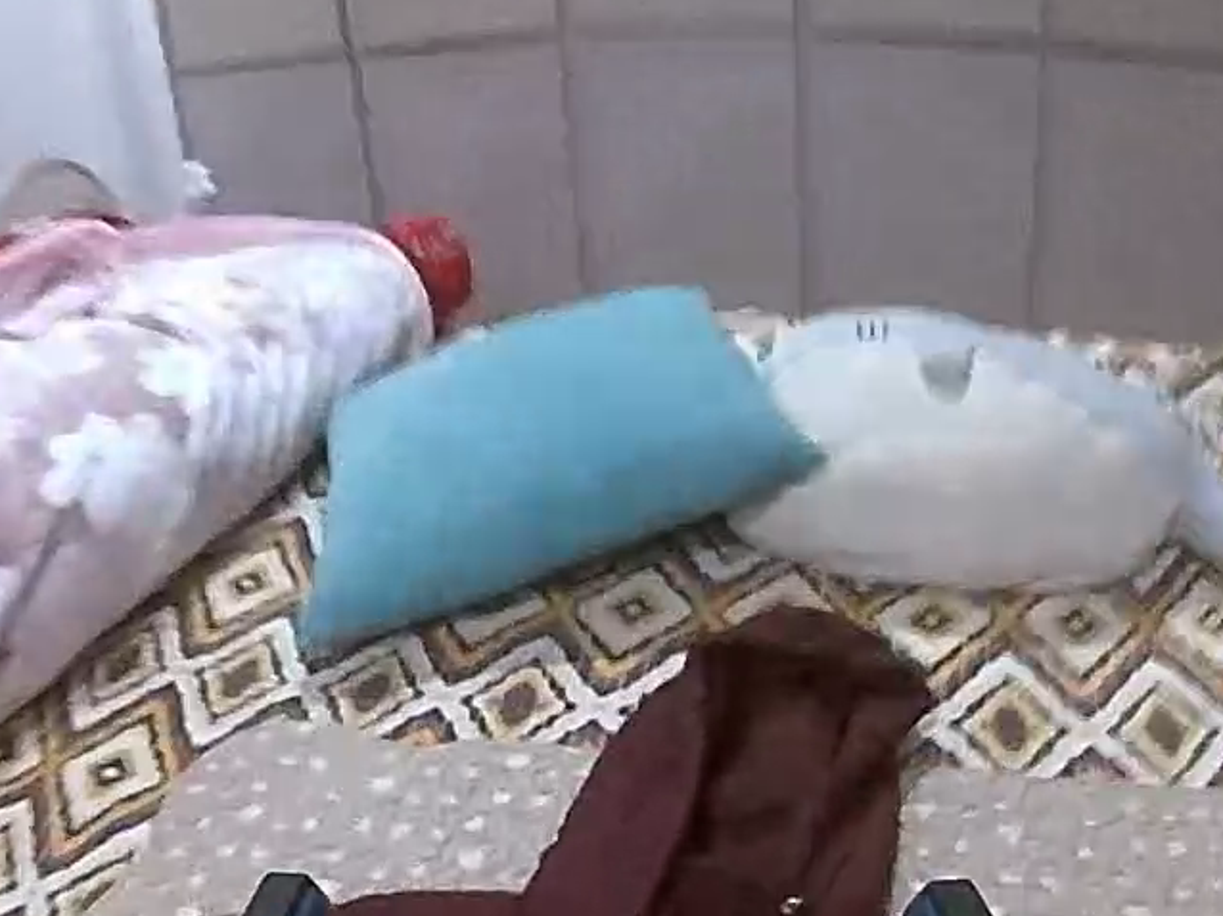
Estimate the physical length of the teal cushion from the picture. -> 381mm
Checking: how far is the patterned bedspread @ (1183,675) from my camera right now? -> 834mm
